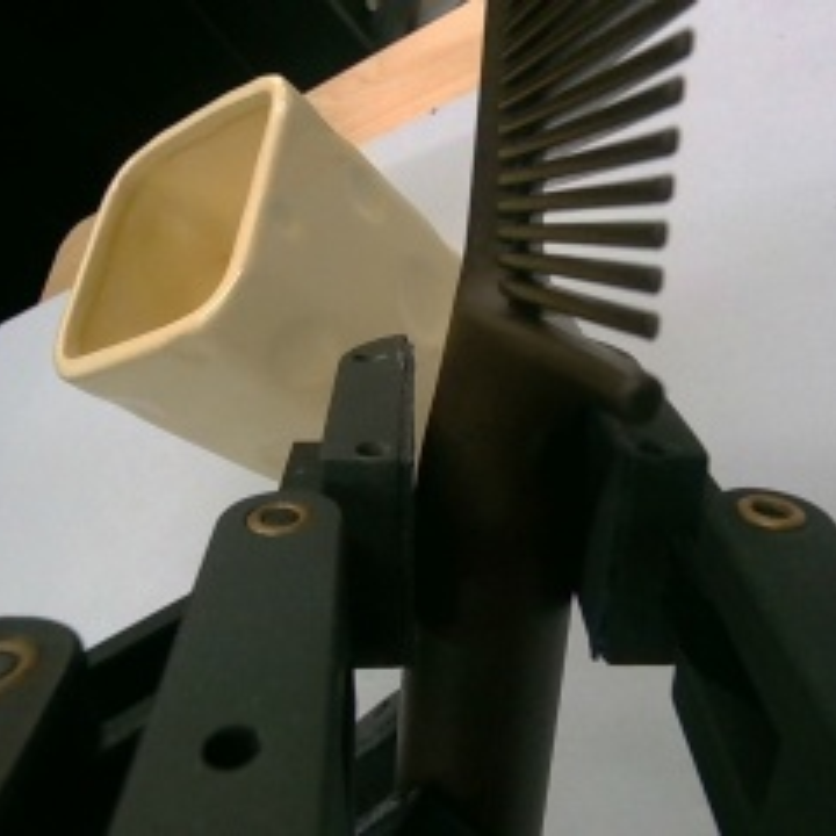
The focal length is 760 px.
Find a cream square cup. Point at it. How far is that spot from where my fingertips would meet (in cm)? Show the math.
Where the fingertips would meet: at (487, 461), depth ≈ 11.2 cm
Cream square cup: at (266, 259), depth ≈ 17.7 cm
Ahead = object depth - fingertip depth = 17.7 - 11.2 = 6.5 cm
Right of the fingertips ≈ -4.6 cm
Down from the fingertips ≈ -4.4 cm
Total distance = √(ahead² + right² + down²) = √(6.5² + (-4.6)² + (-4.4)²) = 9.1 cm
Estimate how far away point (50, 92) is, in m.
1.290
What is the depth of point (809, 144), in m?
0.228
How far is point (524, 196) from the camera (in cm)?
8.2
